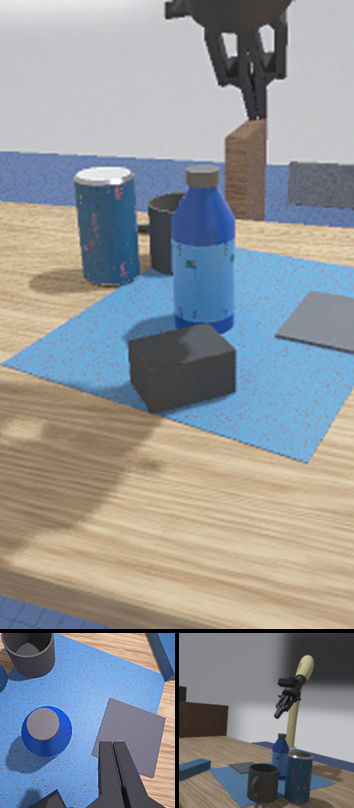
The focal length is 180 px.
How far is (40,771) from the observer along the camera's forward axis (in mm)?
305

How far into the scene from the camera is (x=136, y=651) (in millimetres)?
376

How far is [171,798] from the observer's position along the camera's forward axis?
1.081 ft

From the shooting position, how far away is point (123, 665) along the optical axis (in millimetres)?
364

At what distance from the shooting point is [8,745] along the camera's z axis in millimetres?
304

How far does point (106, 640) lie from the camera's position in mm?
372

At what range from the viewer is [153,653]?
38.1 cm

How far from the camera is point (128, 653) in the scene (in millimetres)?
373
